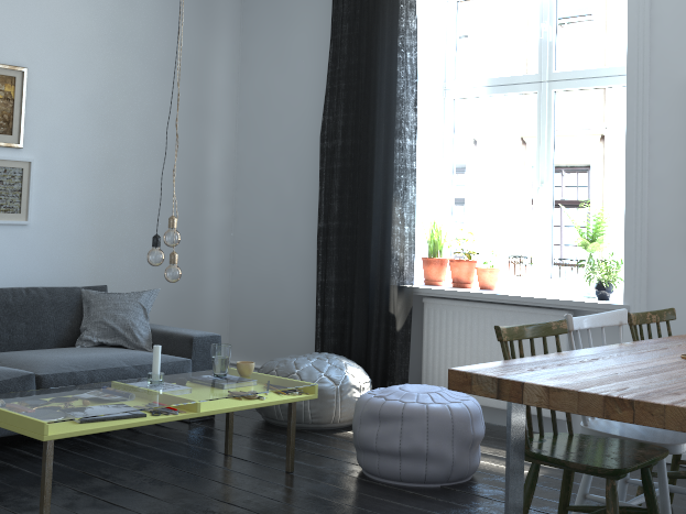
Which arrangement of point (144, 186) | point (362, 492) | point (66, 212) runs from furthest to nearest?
1. point (144, 186)
2. point (66, 212)
3. point (362, 492)

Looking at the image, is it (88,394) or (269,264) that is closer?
(269,264)

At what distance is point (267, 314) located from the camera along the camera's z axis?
22.8 ft

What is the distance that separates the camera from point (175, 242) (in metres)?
4.14

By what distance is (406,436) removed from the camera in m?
4.35

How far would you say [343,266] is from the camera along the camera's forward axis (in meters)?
6.28

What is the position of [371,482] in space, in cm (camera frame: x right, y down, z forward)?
(13, 99, 444)

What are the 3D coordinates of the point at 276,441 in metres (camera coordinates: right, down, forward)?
(-0.34, 0.95, 5.14)

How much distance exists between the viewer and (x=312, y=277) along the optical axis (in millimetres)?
6663

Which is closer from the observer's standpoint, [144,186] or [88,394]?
[144,186]

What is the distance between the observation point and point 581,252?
5839mm

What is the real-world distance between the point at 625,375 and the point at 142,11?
4.65 m

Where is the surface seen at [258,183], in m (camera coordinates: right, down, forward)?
(-0.62, -0.54, 7.03)

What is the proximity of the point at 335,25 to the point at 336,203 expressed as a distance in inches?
46.7

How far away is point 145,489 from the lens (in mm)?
4187

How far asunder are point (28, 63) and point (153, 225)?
1404 mm

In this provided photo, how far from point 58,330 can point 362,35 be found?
2604 mm

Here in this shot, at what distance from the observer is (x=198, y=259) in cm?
699

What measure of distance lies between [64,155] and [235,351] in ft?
6.43

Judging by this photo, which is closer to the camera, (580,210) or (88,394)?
(580,210)

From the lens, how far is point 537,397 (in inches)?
108

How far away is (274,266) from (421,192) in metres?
1.24

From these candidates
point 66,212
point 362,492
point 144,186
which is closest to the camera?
point 362,492
